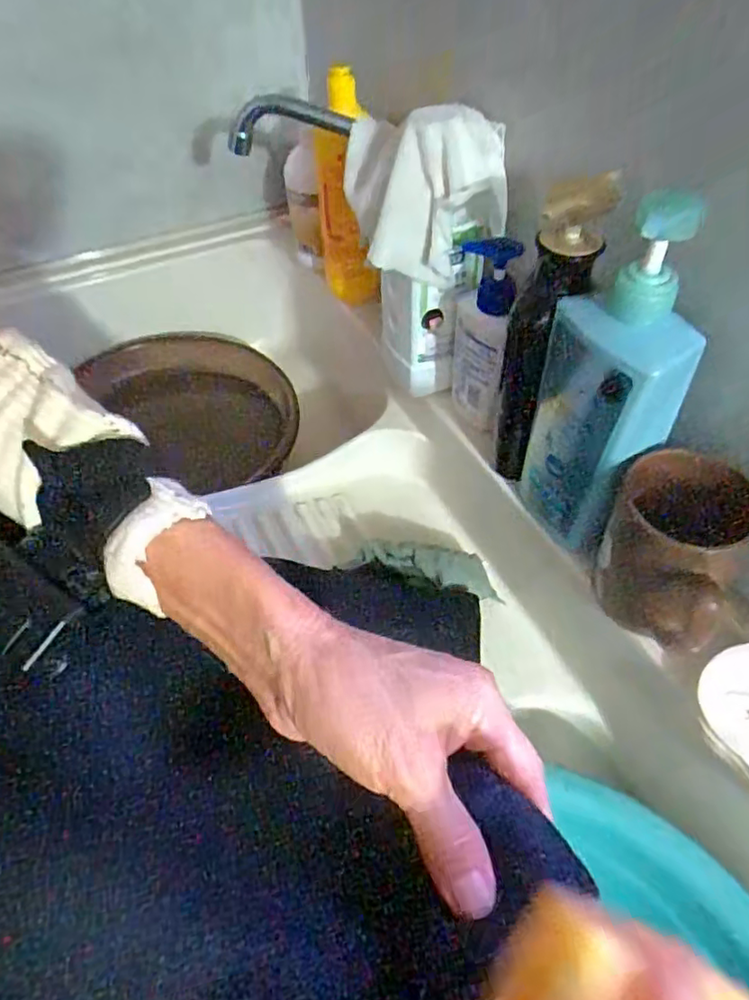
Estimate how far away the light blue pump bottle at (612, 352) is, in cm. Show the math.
Edges: (690, 193), (557, 538)
True span: about 24.7 cm
Apparent span = sqrt((690 - 557)^2 + (538 - 193)^2) = 370 px
Focal length: about 610 px
Distance = focal length * true span / apparent span = 610 * 24.7 / 370 = 40.7 cm
